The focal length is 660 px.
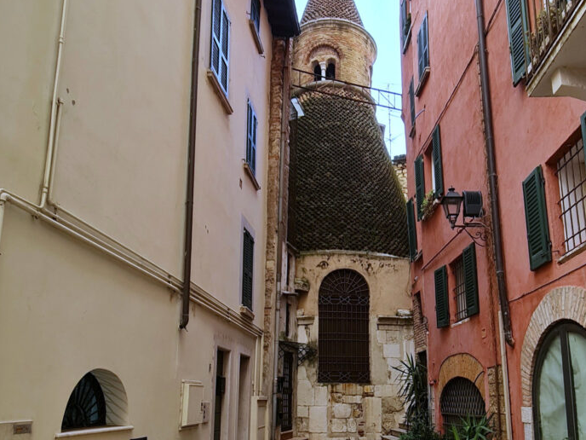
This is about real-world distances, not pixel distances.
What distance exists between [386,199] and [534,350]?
47.7 ft

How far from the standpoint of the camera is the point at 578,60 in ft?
16.2

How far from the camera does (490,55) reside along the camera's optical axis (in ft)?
30.1

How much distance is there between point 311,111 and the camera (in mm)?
23650

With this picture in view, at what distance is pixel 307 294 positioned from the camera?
1939cm

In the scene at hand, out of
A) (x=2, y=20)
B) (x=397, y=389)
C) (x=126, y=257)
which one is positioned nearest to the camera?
(x=2, y=20)

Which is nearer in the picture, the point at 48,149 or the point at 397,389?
the point at 48,149

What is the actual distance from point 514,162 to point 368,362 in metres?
11.9

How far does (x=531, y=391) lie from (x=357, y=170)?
49.6ft

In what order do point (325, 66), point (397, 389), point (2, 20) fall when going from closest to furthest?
point (2, 20) → point (397, 389) → point (325, 66)

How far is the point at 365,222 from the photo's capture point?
2073 centimetres

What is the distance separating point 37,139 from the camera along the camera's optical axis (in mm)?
4786

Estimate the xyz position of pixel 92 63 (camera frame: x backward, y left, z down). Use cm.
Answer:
(-569, 169, -133)

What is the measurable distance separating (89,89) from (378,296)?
49.1ft

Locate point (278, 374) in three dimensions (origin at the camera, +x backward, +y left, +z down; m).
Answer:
(-16.54, 0.33, 3.82)

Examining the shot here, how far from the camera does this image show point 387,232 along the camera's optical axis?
20.8 m

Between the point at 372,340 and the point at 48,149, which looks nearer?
the point at 48,149

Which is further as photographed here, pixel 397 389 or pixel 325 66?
pixel 325 66

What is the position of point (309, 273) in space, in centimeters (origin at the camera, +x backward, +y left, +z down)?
(-1959, -50, 157)

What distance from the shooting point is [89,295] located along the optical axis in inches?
219

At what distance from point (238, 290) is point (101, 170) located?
603 centimetres

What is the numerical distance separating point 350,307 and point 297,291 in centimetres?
167

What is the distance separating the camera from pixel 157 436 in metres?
7.05
